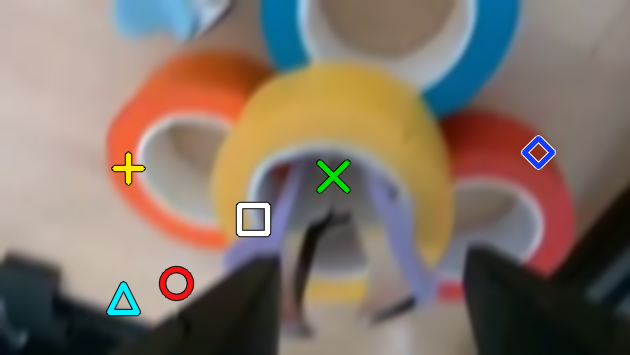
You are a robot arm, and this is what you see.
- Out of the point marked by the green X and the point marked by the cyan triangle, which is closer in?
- Should be the point marked by the green X.
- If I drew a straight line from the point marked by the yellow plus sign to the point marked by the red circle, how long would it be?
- About 85mm apart.
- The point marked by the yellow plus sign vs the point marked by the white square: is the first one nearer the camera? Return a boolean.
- false
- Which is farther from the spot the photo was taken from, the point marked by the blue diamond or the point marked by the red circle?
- That would be the point marked by the red circle.
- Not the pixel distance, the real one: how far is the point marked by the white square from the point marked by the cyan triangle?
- Somewhere around 141mm.
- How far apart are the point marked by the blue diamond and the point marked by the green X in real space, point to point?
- Straight line: 62mm.
